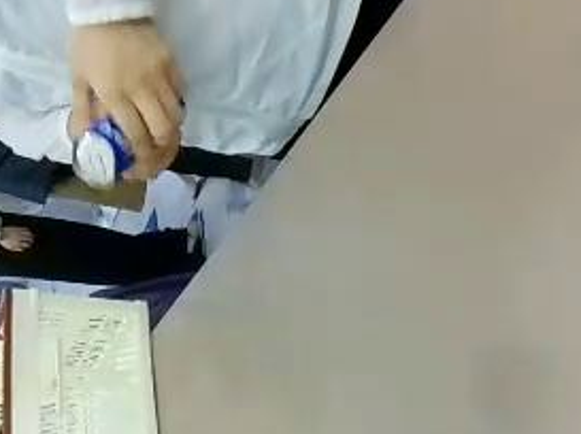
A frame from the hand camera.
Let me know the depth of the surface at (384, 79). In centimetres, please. 62.4
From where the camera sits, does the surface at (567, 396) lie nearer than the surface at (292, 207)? Yes.
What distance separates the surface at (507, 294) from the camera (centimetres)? 46.6
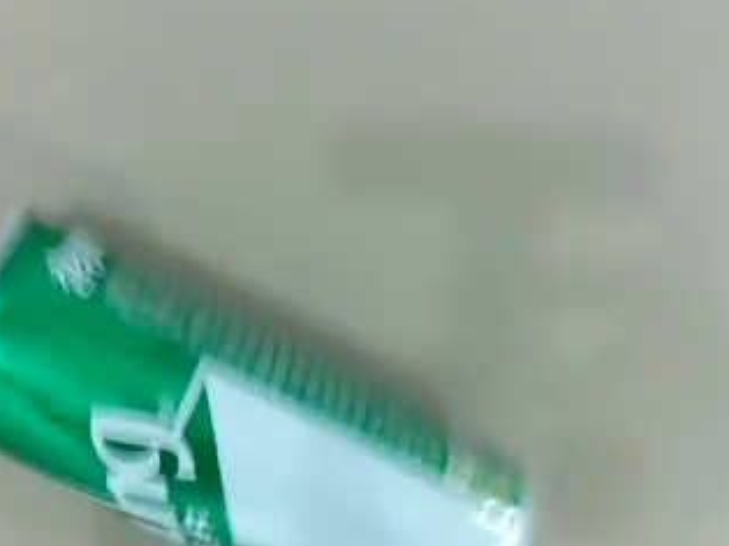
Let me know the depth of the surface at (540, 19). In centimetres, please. 21.2
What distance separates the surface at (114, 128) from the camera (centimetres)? 20.0
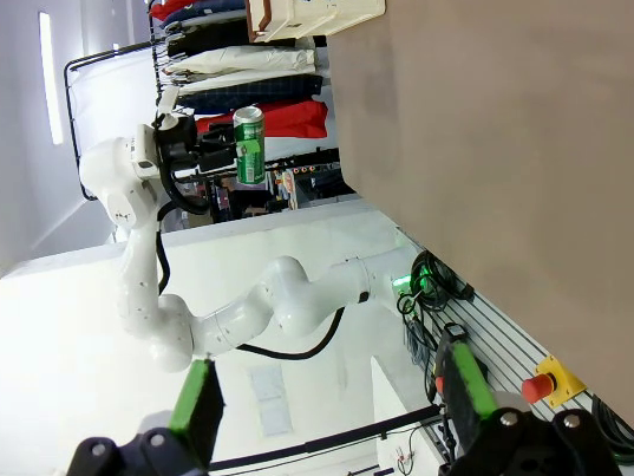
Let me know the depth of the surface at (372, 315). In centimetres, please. 247.5
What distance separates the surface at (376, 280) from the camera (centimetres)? 105.6
